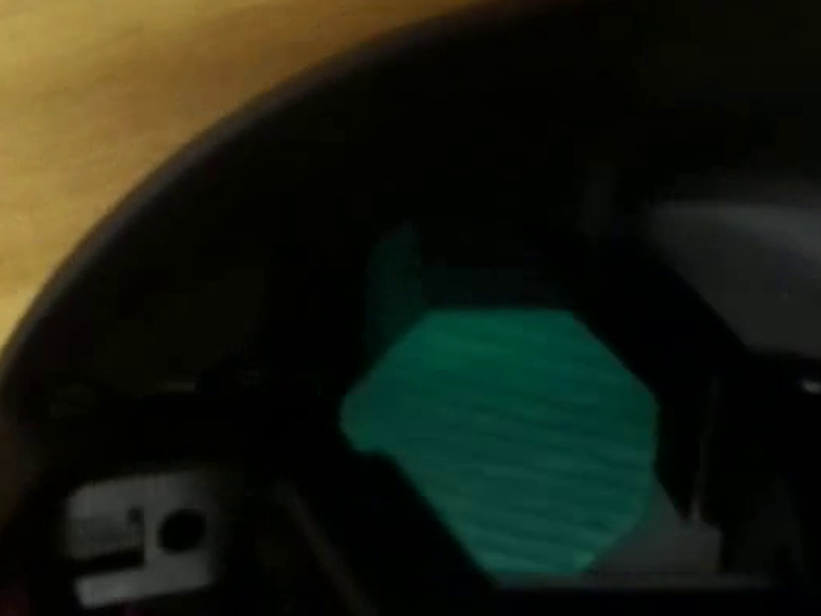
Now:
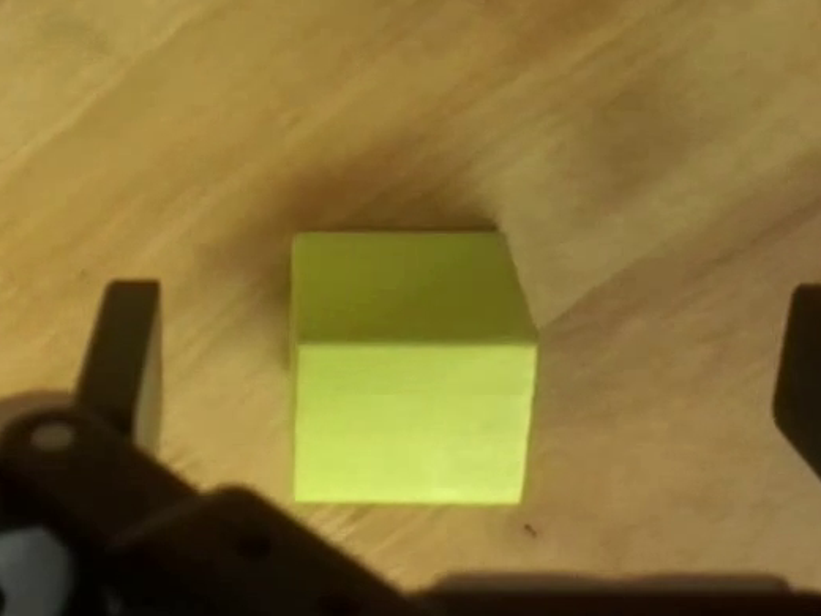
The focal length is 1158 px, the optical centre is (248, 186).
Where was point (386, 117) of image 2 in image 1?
out of view
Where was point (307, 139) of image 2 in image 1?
out of view
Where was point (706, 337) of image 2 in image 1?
out of view
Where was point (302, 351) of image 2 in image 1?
out of view
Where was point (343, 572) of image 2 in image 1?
on the gripper
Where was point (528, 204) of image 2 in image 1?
out of view
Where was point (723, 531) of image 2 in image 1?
out of view
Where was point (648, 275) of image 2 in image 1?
out of view
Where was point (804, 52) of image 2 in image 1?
out of view
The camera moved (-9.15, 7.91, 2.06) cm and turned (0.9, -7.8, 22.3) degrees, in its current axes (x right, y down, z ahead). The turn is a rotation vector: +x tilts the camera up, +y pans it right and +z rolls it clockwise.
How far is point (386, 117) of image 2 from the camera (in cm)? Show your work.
Same point in image 1: out of view, so can't triangulate
Estimated depth ≈ 17.9 cm
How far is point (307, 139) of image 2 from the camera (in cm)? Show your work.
Same point in image 1: out of view, so can't triangulate
Estimated depth ≈ 18.0 cm
